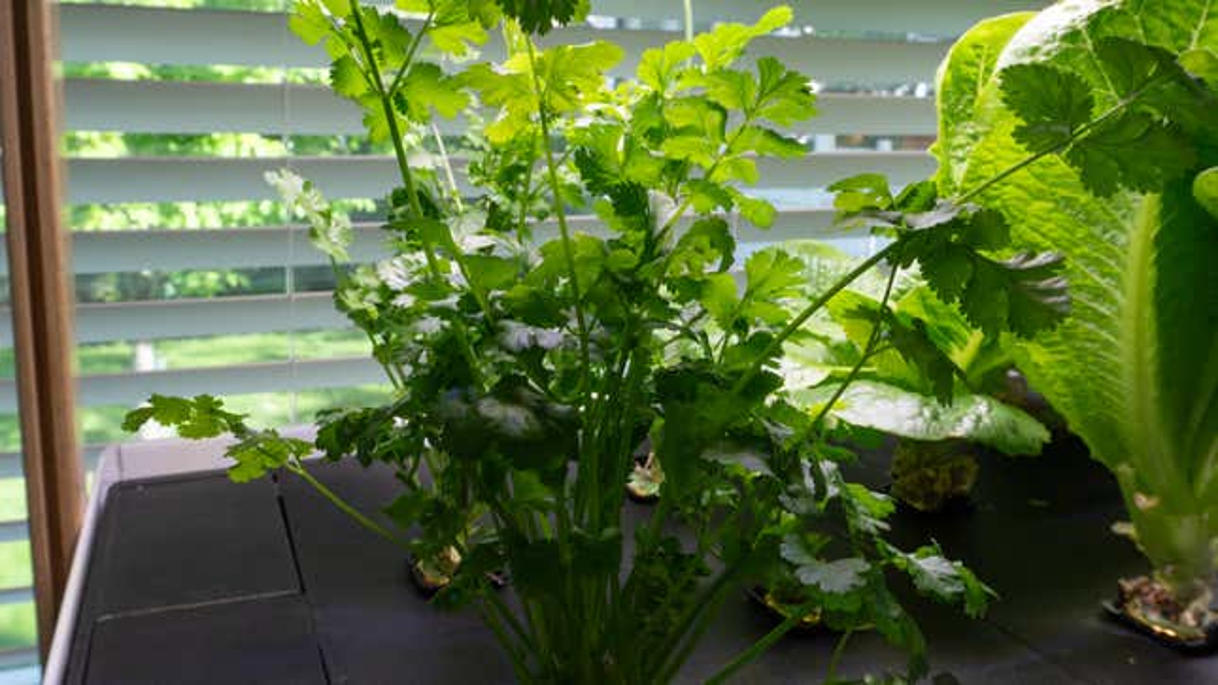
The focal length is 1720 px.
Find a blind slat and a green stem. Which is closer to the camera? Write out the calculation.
Blind slat: at (386, 174), depth ≈ 118.6 cm
Green stem: at (563, 223), depth ≈ 70.5 cm
Compare the depths: 70.5 < 118.6
Closer: green stem
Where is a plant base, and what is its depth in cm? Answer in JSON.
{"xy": [439, 574], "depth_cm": 91.8}
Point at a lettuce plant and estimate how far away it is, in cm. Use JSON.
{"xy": [909, 387], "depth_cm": 96.3}
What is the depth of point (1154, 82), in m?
0.671
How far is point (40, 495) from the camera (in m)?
1.025
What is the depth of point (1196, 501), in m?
0.916
